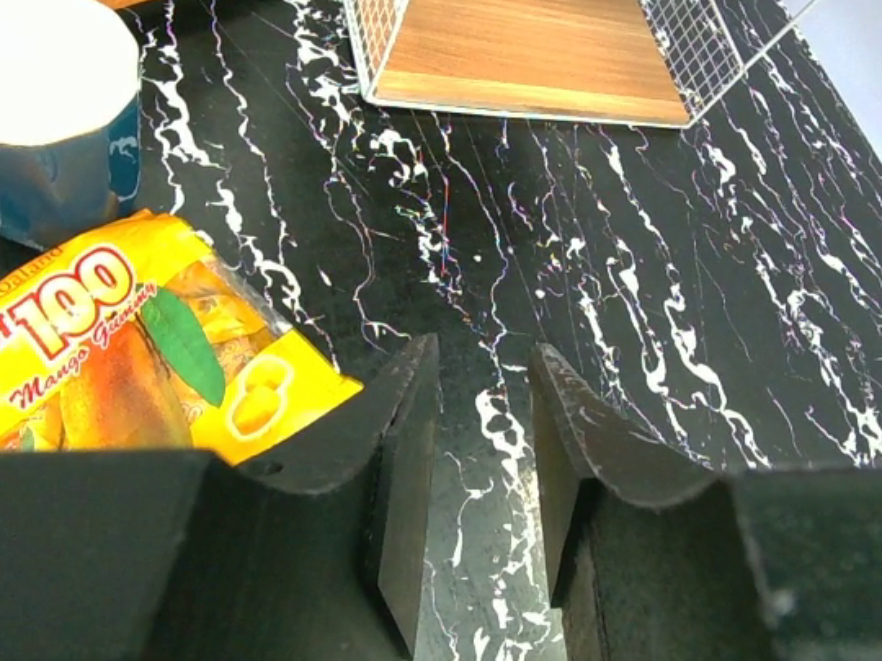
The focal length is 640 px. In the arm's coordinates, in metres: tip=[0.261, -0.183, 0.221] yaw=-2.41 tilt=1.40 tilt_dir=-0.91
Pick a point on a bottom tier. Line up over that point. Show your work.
Bottom tier: pixel (513, 28)
Where the gripper would land: (316, 504)
Error right in the picture ≈ 0.099 m
Error up in the picture ≈ 0.379 m
Picture right, in the arm's axes = (cos(yaw), sin(yaw)) = (cos(-2.41), sin(-2.41)) = (-0.744, -0.668)
Picture up, in the arm's axes = (-sin(yaw), cos(yaw)) = (0.668, -0.744)
Move = error right × picture right + error up × picture up = 0.099 × (-0.744, -0.668) + 0.379 × (0.668, -0.744) = (0.180, -0.348) m
Target = tip + move = (0.261, -0.183) + (0.180, -0.348) = (0.441, -0.531) m
Length of the move = √(0.180² + (-0.348)²) = 0.392 m
Lined up before moving (within 0.02 m)? 0.392 ≥ 0.02, so no
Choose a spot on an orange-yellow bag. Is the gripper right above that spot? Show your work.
Orange-yellow bag: pixel (121, 341)
Where the gripper would land: (316, 504)
Error right in the picture ≈ -0.097 m
Error up in the picture ≈ 0.046 m
Picture right, in the arm's axes = (cos(yaw), sin(yaw)) = (cos(-2.41), sin(-2.41)) = (-0.744, -0.668)
Picture up, in the arm's axes = (-sin(yaw), cos(yaw)) = (0.668, -0.744)
Move = error right × picture right + error up × picture up = -0.097 × (-0.744, -0.668) + 0.046 × (0.668, -0.744) = (0.103, 0.031) m
Target = tip + move = (0.261, -0.183) + (0.103, 0.031) = (0.364, -0.152) m
Length of the move = √(0.103² + 0.031²) = 0.108 m
Lined up (within 0.02 m)? 0.108 ≥ 0.02, so no
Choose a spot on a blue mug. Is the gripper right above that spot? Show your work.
Blue mug: pixel (56, 69)
Where the gripper would land: (316, 504)
Error right in the picture ≈ -0.140 m
Error up in the picture ≈ 0.128 m
Picture right, in the arm's axes = (cos(yaw), sin(yaw)) = (cos(-2.41), sin(-2.41)) = (-0.744, -0.668)
Picture up, in the arm's axes = (-sin(yaw), cos(yaw)) = (0.668, -0.744)
Move = error right × picture right + error up × picture up = -0.140 × (-0.744, -0.668) + 0.128 × (0.668, -0.744) = (0.190, -0.002) m
Target = tip + move = (0.261, -0.183) + (0.190, -0.002) = (0.451, -0.185) m
Length of the move = √(0.190² + (-0.002)²) = 0.190 m
Lined up (within 0.02 m)? 0.190 ≥ 0.02, so no
